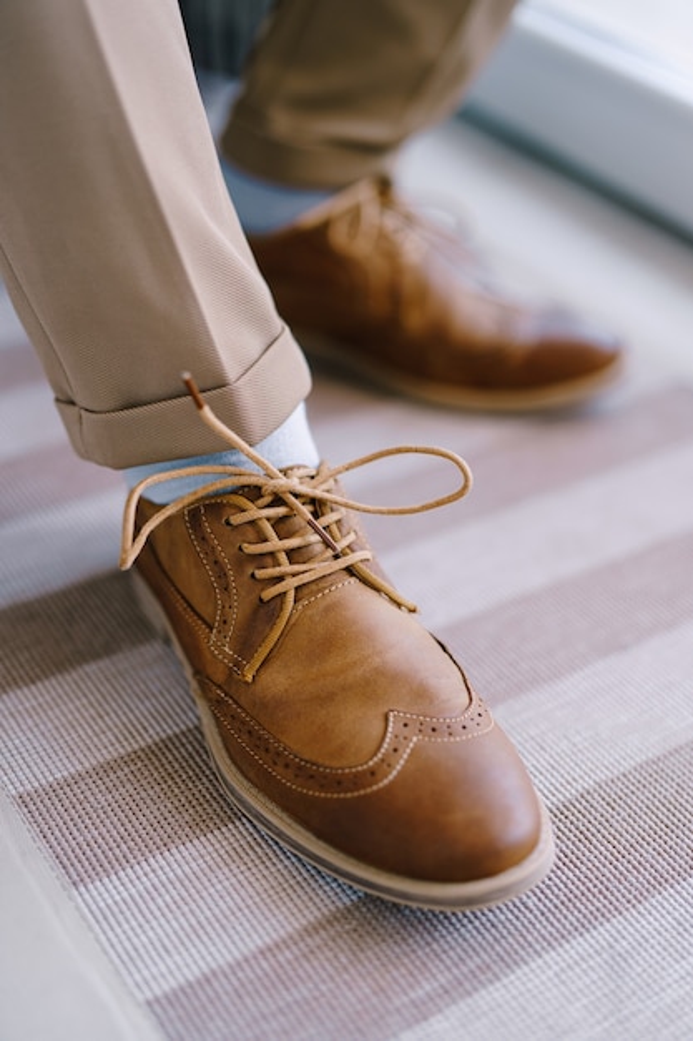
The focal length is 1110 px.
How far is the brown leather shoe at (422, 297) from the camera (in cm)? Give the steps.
Edges: (307, 213), (573, 406)
True size across the line of sight ≈ 30.9 cm
Size in pixels = √((573 - 307)² + (406 - 213)²) = 329 px
Distance from the camera = focal length × true size / size in pixels = 1110 × 30.9 / 329 = 104.3 cm
